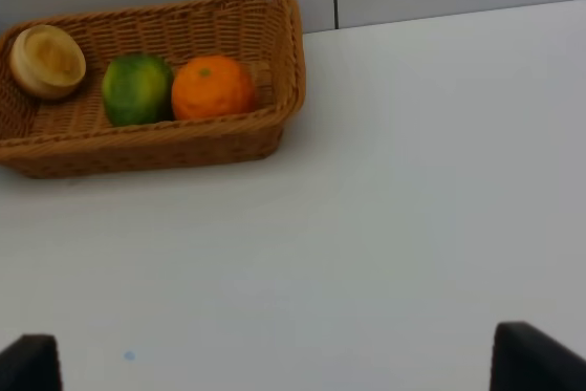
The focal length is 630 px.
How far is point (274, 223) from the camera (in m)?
0.504
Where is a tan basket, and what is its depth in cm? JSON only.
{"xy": [41, 138], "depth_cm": 51.4}
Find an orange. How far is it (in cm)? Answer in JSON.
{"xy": [214, 86], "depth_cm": 52.5}
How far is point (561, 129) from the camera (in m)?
0.531
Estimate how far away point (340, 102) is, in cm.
59.6
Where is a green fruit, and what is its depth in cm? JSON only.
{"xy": [136, 85], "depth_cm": 54.0}
